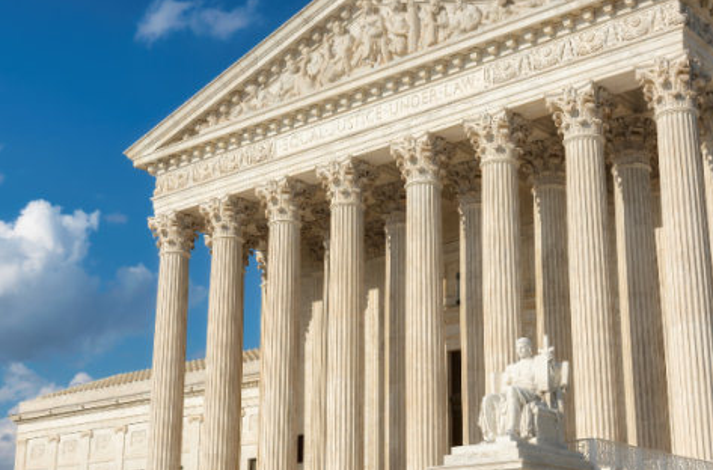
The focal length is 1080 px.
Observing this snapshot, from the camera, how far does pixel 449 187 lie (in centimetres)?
3836

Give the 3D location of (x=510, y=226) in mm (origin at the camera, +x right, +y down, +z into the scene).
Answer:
(4407, -238, 30880)

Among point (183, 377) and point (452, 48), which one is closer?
point (452, 48)

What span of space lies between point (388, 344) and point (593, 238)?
448 inches

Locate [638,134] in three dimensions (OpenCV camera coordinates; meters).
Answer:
(8.54, -3.04, 32.60)

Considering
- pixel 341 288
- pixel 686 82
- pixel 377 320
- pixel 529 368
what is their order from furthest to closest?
pixel 377 320, pixel 341 288, pixel 686 82, pixel 529 368

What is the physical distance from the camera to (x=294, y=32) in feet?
124

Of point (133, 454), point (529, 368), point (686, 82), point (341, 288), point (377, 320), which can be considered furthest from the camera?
point (133, 454)

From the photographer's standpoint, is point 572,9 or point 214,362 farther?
point 214,362

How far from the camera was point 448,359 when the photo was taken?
134 ft

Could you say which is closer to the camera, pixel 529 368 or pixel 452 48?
pixel 529 368

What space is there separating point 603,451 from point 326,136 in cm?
1715

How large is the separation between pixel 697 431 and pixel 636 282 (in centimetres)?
540

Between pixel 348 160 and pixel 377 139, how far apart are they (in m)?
1.30

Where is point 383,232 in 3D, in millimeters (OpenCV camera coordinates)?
(1073, -89, 42677)

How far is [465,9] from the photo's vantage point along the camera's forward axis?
110 feet

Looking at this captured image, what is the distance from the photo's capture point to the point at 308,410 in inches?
1628

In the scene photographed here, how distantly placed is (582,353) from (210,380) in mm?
14654

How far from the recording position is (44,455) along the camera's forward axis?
56.8m

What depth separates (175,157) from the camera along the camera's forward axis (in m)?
41.2

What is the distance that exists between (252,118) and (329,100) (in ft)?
11.7

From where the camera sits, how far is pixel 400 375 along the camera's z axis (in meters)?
37.6

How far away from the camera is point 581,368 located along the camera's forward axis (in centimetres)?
2812
